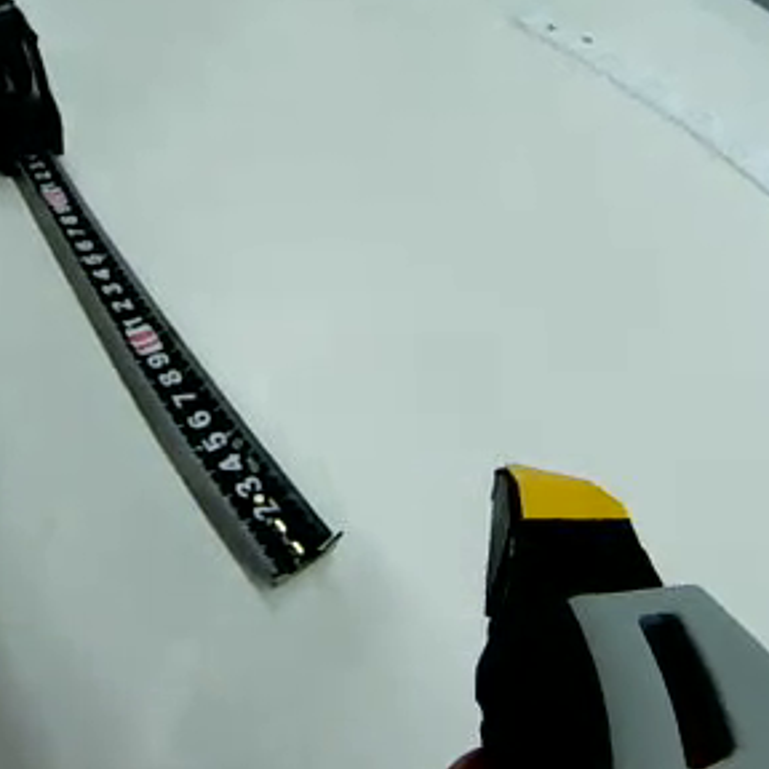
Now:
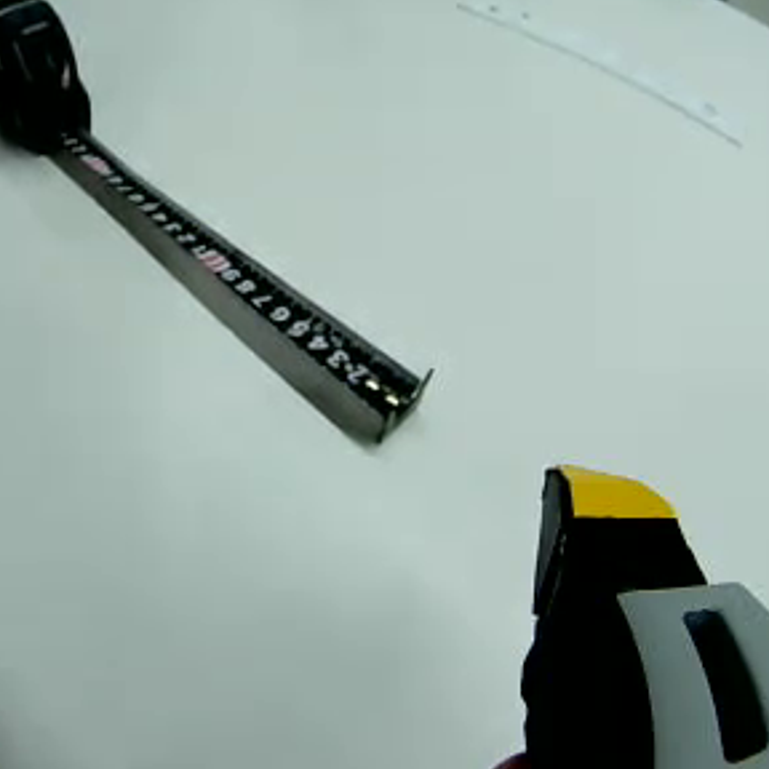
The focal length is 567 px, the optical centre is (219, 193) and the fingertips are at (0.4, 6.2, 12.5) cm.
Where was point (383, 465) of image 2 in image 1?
[275, 617]
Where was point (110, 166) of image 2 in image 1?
[69, 201]
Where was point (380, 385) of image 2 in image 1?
[288, 528]
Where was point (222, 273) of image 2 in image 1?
[149, 358]
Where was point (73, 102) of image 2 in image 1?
[44, 119]
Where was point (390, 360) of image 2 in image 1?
[305, 502]
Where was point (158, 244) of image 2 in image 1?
[94, 306]
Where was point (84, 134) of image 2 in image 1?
[52, 158]
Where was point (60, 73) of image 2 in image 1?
[26, 89]
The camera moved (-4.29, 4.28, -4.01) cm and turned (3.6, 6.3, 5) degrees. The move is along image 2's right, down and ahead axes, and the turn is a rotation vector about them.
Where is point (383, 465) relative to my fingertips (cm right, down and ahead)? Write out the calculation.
In image 1: (275, 617)
Lens distortion: too large to triangulate
Depth: about 17.5 cm
Right of the camera: about 5.7 cm
Down from the camera: about 9.5 cm
Offset = (right, down, depth) - fingertips = (5.7, 9.5, 17.5) - (0.4, 6.2, 12.5) = (5.3, 3.3, 5.0) cm
Between the fingers? no
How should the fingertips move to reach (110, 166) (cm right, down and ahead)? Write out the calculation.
In image 1: (69, 201)
Lens distortion: small
Corrected for the turn = (69, 201) rotated by (-3.6, -6.3, -5) degrees = (2, 254)
Shift in x = 2 - 110 = -108 px
Pixels from centre = 2 - 219 = -217 px
Depth = (focal length * move right - pixels from centre * move ahead) / shift = (567 * (-4.29) - (-217) * (-4.01)) / (-108) = (-2432.43 - 870.17) / (-108) = -3302.6 / (-108) = 30.6 cm
Right of the camera = (x - centre x) * depth / focal length = (110 - 219) * 30.6 / 567 = -5.9 cm
Down from the camera = (y - centre y) * depth / focal length = (166 - 193) * 30.6 / 567 = -1.5 cm
Offset = (right, down, depth) - fingertips = (-5.9, -1.5, 30.6) - (0.4, 6.2, 12.5) = (-6.3, -7.7, 18.1) cm
Between the fingers? no
